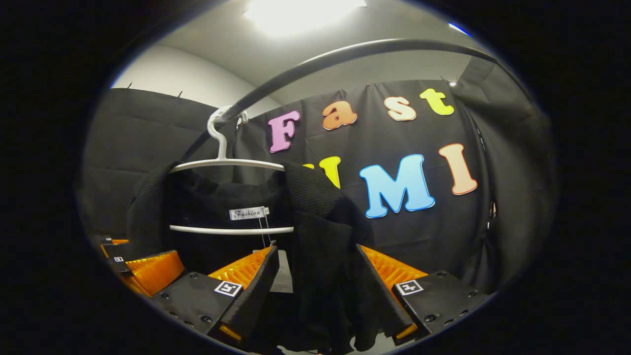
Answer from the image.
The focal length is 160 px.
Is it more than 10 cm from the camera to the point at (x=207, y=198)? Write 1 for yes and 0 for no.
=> 1
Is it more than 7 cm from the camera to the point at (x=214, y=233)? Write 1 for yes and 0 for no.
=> 1
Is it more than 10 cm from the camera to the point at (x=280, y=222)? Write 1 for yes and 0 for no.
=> 1
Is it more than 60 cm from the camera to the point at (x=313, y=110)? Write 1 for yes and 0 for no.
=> 1
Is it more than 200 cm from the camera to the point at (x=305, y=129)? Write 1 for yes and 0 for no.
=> 0
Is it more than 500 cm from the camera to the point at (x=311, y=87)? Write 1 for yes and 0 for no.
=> 0
